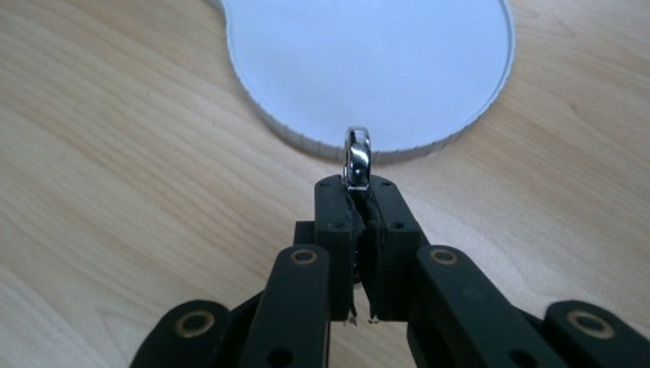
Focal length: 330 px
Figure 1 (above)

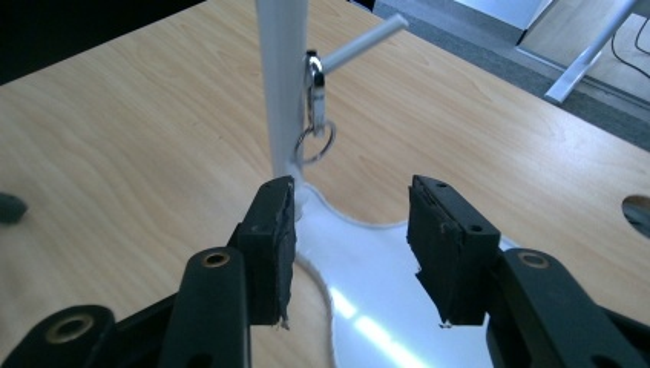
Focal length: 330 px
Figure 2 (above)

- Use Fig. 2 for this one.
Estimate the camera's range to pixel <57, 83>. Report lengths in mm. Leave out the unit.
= 342
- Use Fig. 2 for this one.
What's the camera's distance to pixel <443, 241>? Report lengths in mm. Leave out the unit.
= 80
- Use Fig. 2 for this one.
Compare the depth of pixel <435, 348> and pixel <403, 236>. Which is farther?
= pixel <403, 236>
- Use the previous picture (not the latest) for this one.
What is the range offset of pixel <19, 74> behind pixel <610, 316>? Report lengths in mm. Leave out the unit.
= 145
